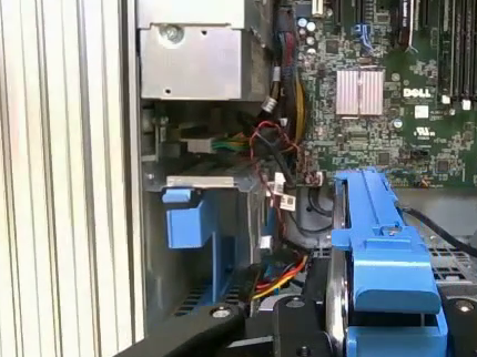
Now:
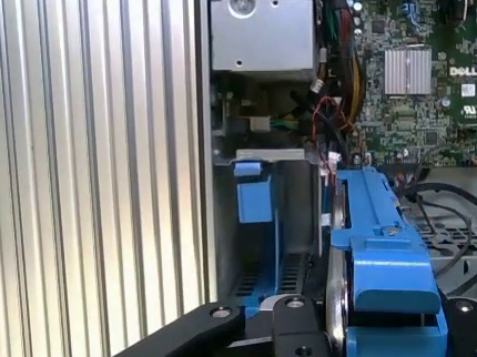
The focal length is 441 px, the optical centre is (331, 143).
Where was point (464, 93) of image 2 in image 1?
[417, 115]
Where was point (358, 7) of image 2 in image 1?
[312, 27]
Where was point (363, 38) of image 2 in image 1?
[316, 57]
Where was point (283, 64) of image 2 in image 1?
[211, 94]
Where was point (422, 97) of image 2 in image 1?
[374, 117]
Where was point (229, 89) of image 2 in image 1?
[164, 114]
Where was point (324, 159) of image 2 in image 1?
[267, 181]
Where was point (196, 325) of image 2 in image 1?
on the gripper
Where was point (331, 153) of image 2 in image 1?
[277, 174]
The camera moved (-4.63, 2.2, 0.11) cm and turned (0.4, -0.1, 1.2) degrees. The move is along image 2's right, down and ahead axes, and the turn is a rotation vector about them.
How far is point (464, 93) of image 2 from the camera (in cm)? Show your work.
Match in image 1: (417, 115)
Lens distortion: small
With the camera's turn undone = (417, 115) rotated by (-0.4, 0.1, -1.2) degrees = (417, 116)
Parallax in x = 417 - 464 = -47 px
Pixels from centre = 417 - 331 = 86 px
Depth = (focal length * move right - pixels from centre * move ahead) / parallax = (441 * (-4.63) - 86 * 0.11) / (-47) = (-2041.83 - 9.46) / (-47) = -2051.29 / (-47) = 43.6 cm
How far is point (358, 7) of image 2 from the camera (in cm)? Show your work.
Match in image 1: (312, 27)
Lens distortion: small
With the camera's turn undone = (312, 27) rotated by (-0.4, 0.1, -1.2) degrees = (310, 31)
Parallax in x = 310 - 358 = -48 px
Pixels from centre = 310 - 331 = -21 px
Depth = (focal length * move right - pixels from centre * move ahead) / parallax = (441 * (-4.63) - (-21) * 0.11) / (-48) = (-2041.83 - (-2.31)) / (-48) = -2039.52 / (-48) = 42.5 cm
